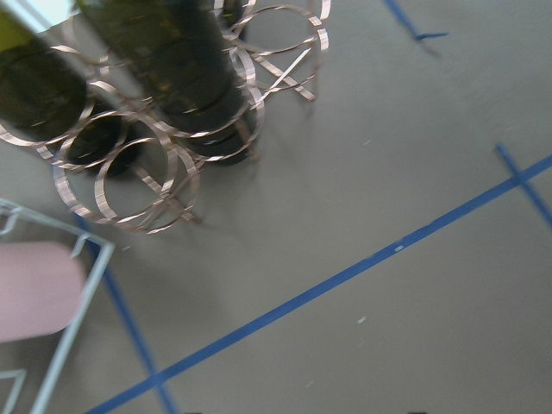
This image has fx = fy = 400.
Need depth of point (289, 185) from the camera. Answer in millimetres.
I'd say 409 millimetres.
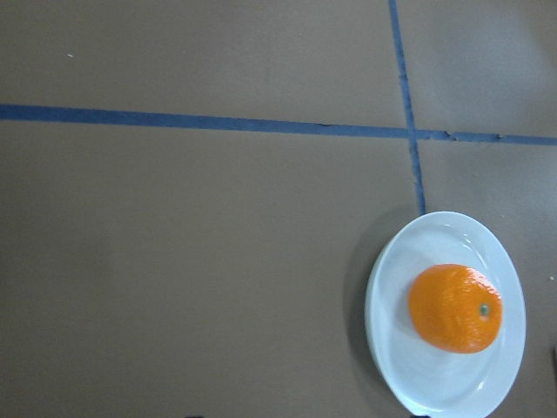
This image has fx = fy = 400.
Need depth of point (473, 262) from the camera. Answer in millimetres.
I'd say 390 millimetres.
